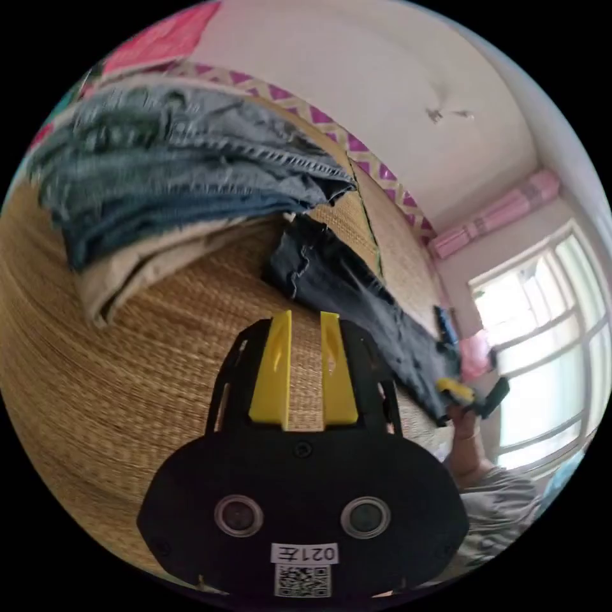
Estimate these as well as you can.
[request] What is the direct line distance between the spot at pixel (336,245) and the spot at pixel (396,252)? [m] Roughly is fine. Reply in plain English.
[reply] Around 0.64 metres.
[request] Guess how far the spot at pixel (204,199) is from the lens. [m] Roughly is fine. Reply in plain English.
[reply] That's 0.15 metres.
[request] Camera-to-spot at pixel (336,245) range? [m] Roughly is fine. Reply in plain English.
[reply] Roughly 0.32 metres.
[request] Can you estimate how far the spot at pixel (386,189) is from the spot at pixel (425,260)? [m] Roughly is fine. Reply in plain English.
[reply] approx 0.93 metres
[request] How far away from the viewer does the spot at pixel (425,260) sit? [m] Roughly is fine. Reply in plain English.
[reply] Its depth is about 1.45 metres.
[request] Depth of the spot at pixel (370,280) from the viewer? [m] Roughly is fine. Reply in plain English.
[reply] Somewhere near 0.38 metres.
